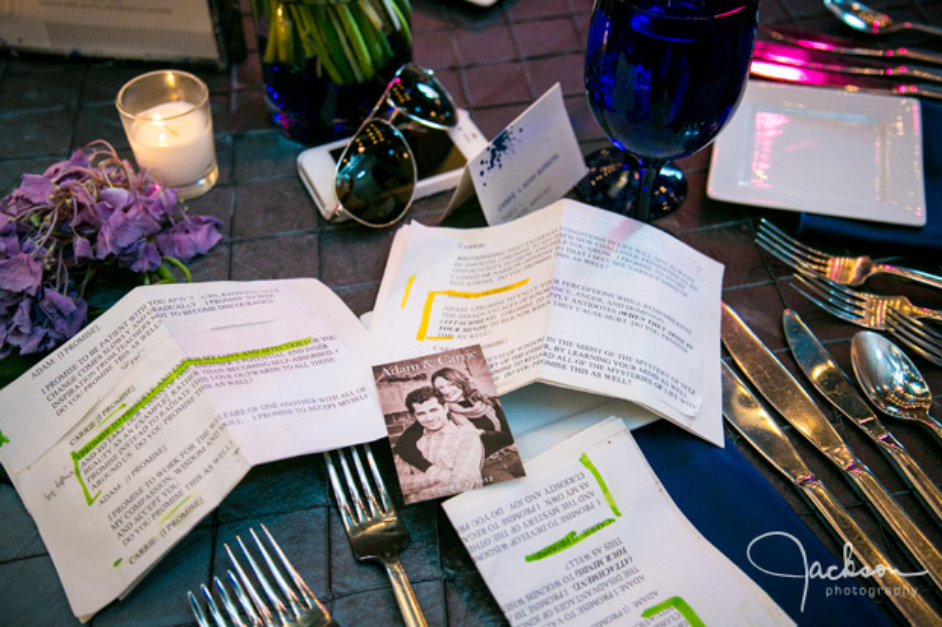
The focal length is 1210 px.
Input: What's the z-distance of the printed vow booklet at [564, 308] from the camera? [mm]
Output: 598 millimetres
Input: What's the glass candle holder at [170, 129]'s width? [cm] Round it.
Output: 5 centimetres
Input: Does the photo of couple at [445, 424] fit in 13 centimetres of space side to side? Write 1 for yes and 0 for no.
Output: 1
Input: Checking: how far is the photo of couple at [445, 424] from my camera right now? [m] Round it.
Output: 0.57 metres
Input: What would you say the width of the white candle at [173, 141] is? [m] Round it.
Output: 0.04 metres
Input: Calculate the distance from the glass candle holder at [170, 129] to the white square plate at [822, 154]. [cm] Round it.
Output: 37 centimetres
